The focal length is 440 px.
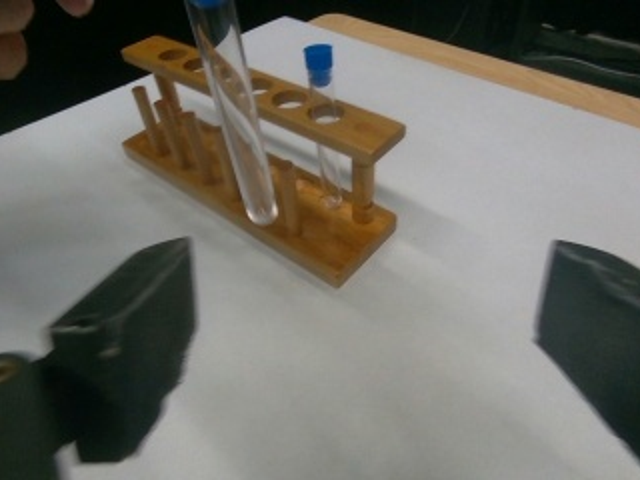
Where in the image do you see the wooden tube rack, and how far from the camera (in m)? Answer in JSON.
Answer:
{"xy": [341, 241], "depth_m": 0.284}

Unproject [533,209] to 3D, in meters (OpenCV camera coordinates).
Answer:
(0.156, -0.023, 0.317)

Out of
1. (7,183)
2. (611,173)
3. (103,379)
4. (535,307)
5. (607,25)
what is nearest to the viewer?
(103,379)

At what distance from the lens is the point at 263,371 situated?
0.240 meters

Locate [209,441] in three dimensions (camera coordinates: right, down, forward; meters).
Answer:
(-0.055, 0.100, 0.215)

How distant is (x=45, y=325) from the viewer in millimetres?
269

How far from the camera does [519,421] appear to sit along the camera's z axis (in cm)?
21.4

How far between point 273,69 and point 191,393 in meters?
0.380

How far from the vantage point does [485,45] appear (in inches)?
59.88

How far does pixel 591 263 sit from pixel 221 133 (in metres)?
0.247

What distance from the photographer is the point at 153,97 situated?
0.469m

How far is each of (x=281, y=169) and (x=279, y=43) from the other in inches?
13.99

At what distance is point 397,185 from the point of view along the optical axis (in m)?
0.344

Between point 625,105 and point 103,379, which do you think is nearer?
point 103,379

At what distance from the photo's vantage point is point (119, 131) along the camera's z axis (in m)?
0.420

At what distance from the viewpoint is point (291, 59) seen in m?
0.510

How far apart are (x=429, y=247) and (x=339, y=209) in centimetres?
6.7

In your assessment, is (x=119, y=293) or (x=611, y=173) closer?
(x=119, y=293)
